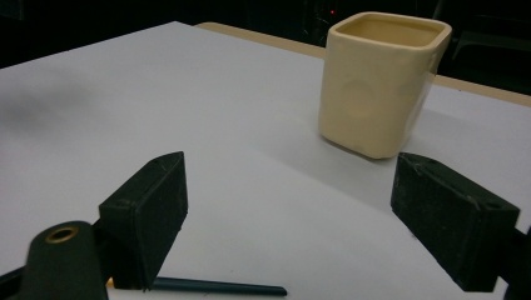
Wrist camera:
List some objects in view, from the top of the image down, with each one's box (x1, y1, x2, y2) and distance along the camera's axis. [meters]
1. beige ceramic cup: [319, 12, 451, 159]; 0.204 m
2. dark blue pen: [153, 278, 288, 296]; 0.173 m

